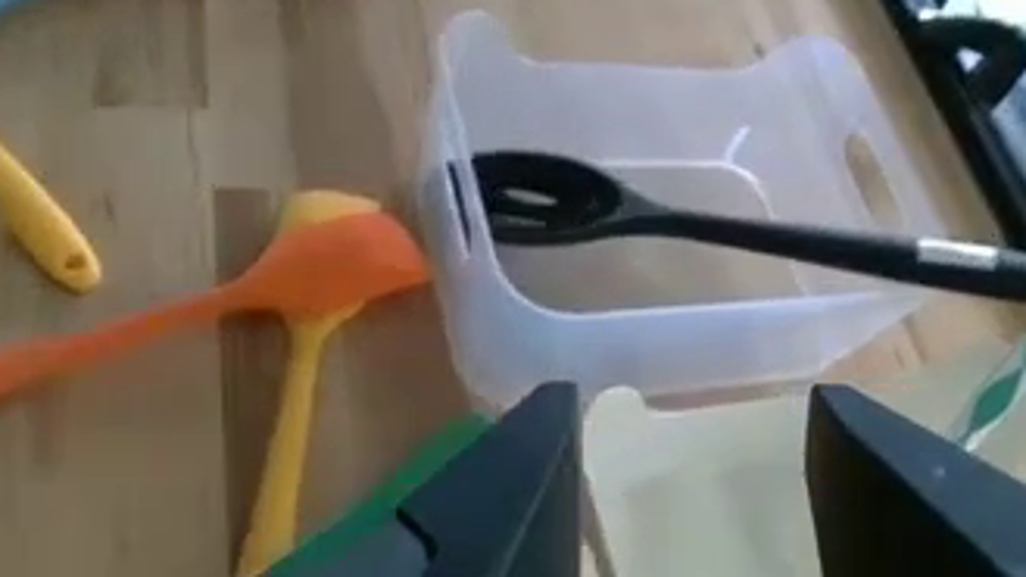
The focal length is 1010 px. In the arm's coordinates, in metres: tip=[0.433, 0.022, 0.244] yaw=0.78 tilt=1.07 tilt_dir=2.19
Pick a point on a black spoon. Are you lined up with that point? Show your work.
Black spoon: at (756, 232)
Where the gripper would land if lowered straight down: below the picture
Error right in the picture ≈ 0.107 m
Error up in the picture ≈ 0.208 m
Picture right, in the arm's axes = (cos(yaw), sin(yaw)) = (cos(0.78), sin(0.78)) = (0.711, 0.703)
Picture up, in the arm's axes = (-sin(yaw), cos(yaw)) = (-0.703, 0.711)
Move = error right × picture right + error up × picture up = 0.107 × (0.711, 0.703) + 0.208 × (-0.703, 0.711) = (-0.070, 0.223) m
New position = tip + move = (0.433, 0.022) + (-0.070, 0.223) = (0.363, 0.245) m
Length of the move = √((-0.070)² + 0.223²) = 0.234 m
Lined up (within 0.02 m)? 0.234 ≥ 0.02, so no
